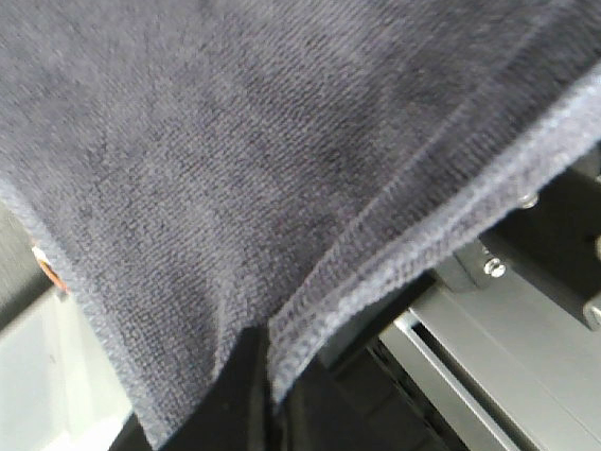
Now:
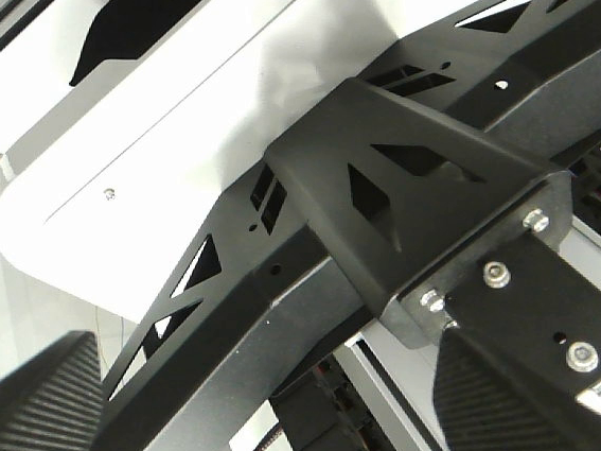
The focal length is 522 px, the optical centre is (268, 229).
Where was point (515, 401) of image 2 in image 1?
on the gripper
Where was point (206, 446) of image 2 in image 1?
hidden
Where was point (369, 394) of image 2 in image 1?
[430, 382]
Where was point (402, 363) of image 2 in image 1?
[458, 335]
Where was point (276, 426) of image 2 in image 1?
hidden
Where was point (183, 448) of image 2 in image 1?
hidden
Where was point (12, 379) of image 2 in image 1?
on the gripper
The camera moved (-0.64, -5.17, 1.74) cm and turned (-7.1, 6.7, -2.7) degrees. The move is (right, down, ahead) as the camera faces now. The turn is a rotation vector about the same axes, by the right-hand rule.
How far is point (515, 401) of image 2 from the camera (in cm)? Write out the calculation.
In image 1: it moves with the camera, so can't triangulate
Estimated depth ≈ 8.8 cm
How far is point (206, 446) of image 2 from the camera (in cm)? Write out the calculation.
In image 1: hidden, so can't triangulate
Estimated depth ≈ 29.4 cm
